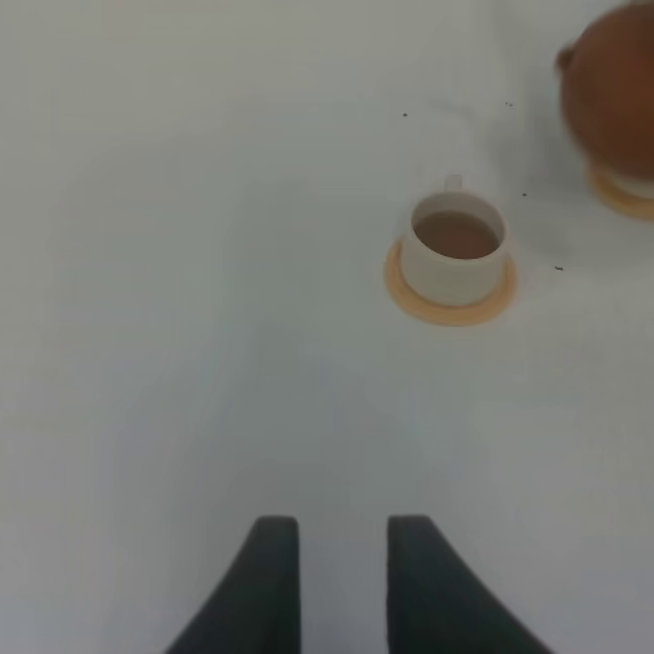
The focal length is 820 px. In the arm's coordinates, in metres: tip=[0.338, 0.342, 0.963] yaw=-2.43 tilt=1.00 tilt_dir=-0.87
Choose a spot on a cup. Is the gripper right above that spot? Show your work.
Cup: at (443, 279)
Spot straight below the gripper: below the picture
Offset right in the picture ≈ 0.052 m
Offset up in the picture ≈ 0.186 m
Picture right, in the arm's axes = (cos(yaw), sin(yaw)) = (cos(-2.43), sin(-2.43)) = (-0.757, -0.653)
Picture up, in the arm's axes = (-sin(yaw), cos(yaw)) = (0.653, -0.757)
Move = offset right × picture right + offset up × picture up = 0.052 × (-0.757, -0.653) + 0.186 × (0.653, -0.757) = (0.082, -0.175) m
Goal = tip + move = (0.338, 0.342) + (0.082, -0.175) = (0.420, 0.167) m
Distance to move = √(0.082² + (-0.175)²) = 0.193 m
Lined up (within 0.02 m)? 0.193 ≥ 0.02, so no
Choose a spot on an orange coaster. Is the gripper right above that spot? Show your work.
Orange coaster: at (454, 316)
Spot straight below the gripper: below the picture
Offset right in the picture ≈ 0.059 m
Offset up in the picture ≈ 0.180 m
Picture right, in the arm's axes = (cos(yaw), sin(yaw)) = (cos(-2.43), sin(-2.43)) = (-0.757, -0.653)
Picture up, in the arm's axes = (-sin(yaw), cos(yaw)) = (0.653, -0.757)
Move = offset right × picture right + offset up × picture up = 0.059 × (-0.757, -0.653) + 0.180 × (0.653, -0.757) = (0.073, -0.175) m
Goal = tip + move = (0.338, 0.342) + (0.073, -0.175) = (0.411, 0.167) m
Distance to move = √(0.073² + (-0.175)²) = 0.190 m
Lined up (within 0.02 m)? 0.190 ≥ 0.02, so no
